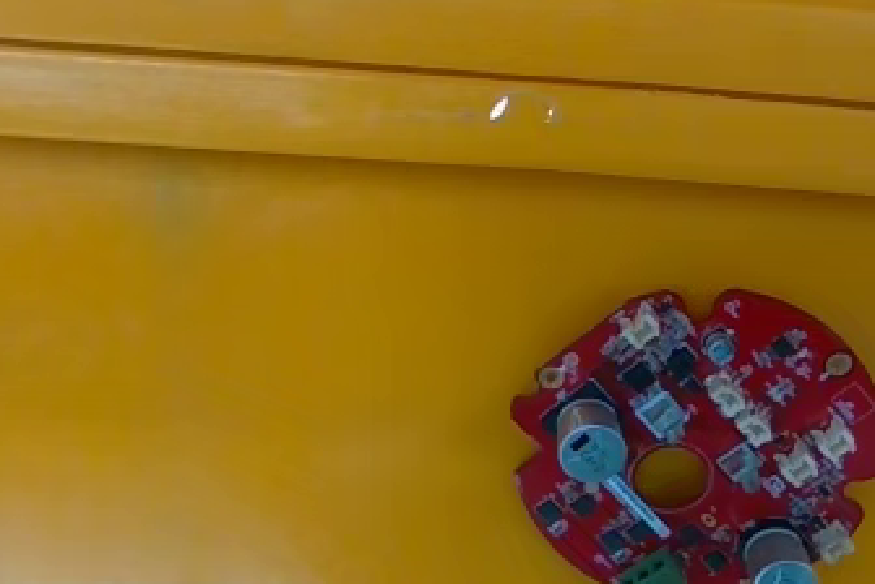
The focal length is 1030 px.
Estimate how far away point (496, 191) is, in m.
0.243
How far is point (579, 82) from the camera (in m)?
0.175
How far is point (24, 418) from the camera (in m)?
0.261
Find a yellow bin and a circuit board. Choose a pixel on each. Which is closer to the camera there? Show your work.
Yellow bin: at (220, 63), depth ~ 17.1 cm
Circuit board: at (772, 410), depth ~ 25.1 cm
Comparison: 17.1 < 25.1
Closer: yellow bin
